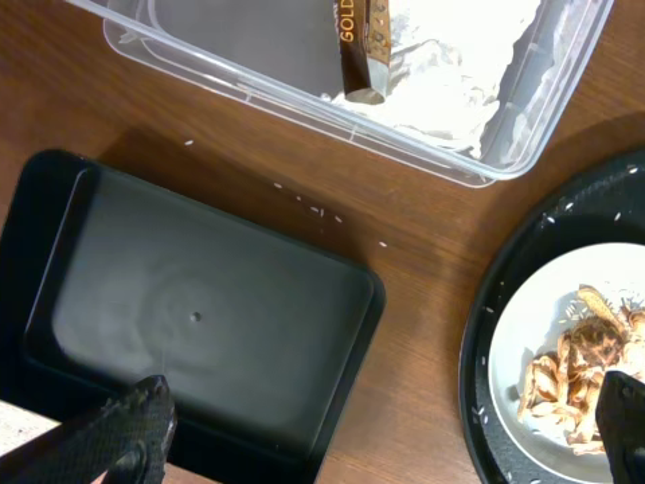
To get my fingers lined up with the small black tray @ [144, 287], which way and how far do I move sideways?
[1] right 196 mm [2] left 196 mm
2
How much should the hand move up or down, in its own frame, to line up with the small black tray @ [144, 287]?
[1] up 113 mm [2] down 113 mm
2
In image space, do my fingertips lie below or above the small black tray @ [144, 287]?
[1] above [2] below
2
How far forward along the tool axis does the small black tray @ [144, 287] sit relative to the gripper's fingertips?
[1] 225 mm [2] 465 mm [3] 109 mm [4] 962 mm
1
